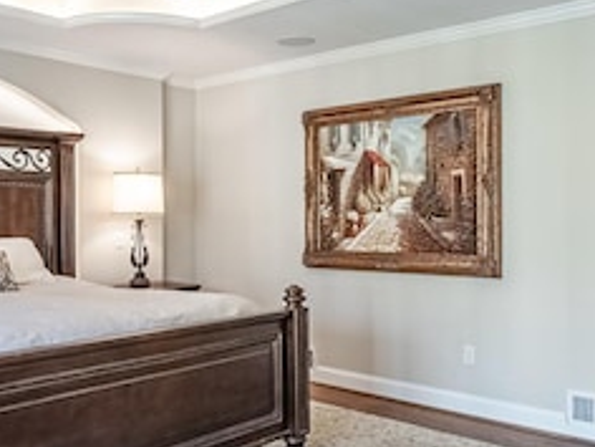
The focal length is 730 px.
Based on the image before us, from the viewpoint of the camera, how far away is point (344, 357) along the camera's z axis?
17.9 ft

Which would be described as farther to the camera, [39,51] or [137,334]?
[39,51]

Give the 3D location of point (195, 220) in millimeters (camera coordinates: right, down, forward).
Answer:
(-915, -26, 6310)

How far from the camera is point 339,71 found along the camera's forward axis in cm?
538

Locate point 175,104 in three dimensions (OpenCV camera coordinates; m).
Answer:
(-1.07, -1.01, 6.15)

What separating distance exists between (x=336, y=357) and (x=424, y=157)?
1635mm

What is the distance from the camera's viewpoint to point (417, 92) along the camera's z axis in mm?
4990

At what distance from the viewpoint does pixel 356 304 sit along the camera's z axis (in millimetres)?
5362

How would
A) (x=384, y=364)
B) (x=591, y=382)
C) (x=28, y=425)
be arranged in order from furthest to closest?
(x=384, y=364) > (x=591, y=382) > (x=28, y=425)

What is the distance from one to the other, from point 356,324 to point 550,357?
140 centimetres

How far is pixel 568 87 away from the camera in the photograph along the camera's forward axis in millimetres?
4385

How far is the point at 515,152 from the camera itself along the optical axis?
15.0ft

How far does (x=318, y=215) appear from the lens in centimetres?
546

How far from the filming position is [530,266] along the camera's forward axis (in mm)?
4543

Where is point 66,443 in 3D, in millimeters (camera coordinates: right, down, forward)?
(-917, 862, 2803)

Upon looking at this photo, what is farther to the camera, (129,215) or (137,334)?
(129,215)

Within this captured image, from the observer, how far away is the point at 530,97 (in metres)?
4.53

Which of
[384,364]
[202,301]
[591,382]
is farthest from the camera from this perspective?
[384,364]

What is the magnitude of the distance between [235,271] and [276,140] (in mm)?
1149

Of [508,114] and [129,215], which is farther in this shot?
[129,215]

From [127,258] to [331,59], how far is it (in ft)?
7.24

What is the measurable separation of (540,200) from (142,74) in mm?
3192

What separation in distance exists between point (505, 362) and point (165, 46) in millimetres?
3127
